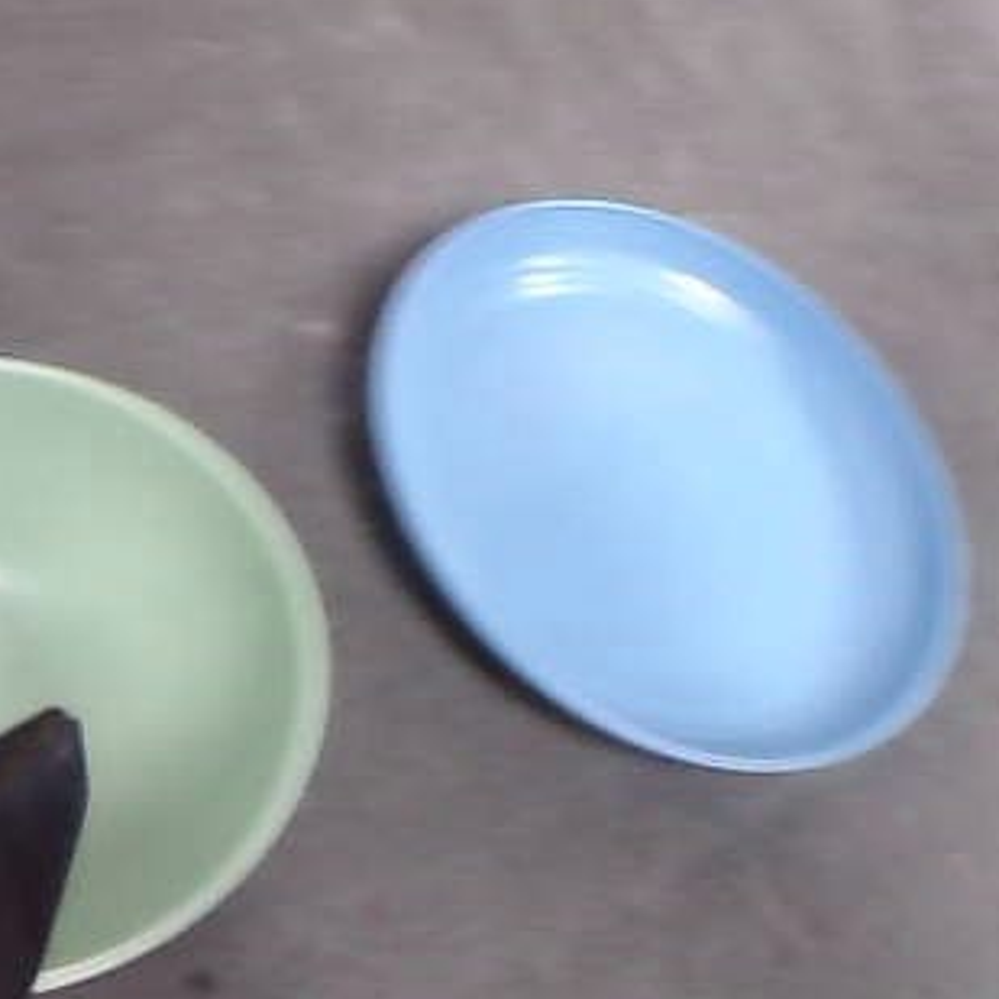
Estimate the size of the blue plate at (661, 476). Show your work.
Actual span ≈ 20.2 cm
Edge pixels: (429, 246), (904, 722)
Span in pixels = √((904 − 429)² + (722 − 246)²) = 672 px
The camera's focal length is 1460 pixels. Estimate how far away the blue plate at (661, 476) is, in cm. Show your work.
Distance from the camera = focal length × actual span / span in pixels = 1460 × 20.2 / 672 = 43.9 cm
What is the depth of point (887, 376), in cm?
51.7
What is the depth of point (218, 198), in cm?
45.4
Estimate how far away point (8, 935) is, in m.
0.11
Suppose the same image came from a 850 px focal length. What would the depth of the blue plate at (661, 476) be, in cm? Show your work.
Distance from the camera = focal length × actual span / span in pixels = 850 × 20.2 / 672 = 25.6 cm
